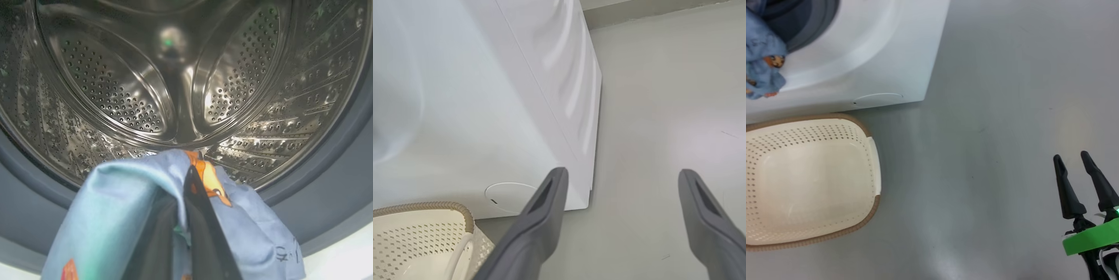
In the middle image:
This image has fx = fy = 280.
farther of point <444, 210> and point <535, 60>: point <444, 210>
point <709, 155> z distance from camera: 18 in
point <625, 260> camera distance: 16 in
